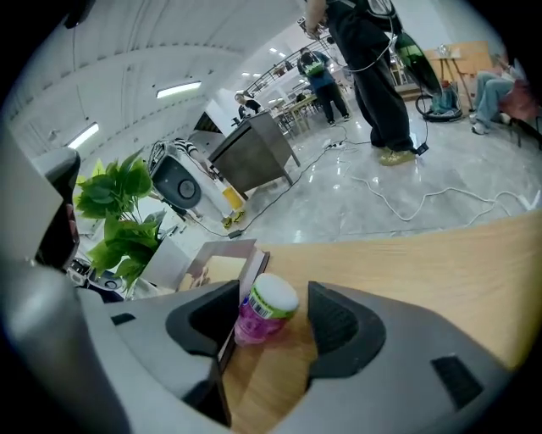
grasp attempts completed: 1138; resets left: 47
Can you tell how far the point at <315, 225> is from the camera? Answer: 779 mm.
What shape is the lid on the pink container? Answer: Round
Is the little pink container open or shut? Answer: It is shut, with its lid on.
Could you work out the distance between the point seen at <222, 262> and the point at <270, 260>? Answer: 64 mm.
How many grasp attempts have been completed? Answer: 1138 grasp attempts
depth of the point seen at <222, 262> Answer: 157 mm.
From the point at <315, 225>, how far is the point at <290, 172>? Answer: 1007 mm.
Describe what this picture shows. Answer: A gripper's jaws are on either side of a small pink container with a white lid on a wooden table, with a leafy green plant and several people in a bright room beyond.
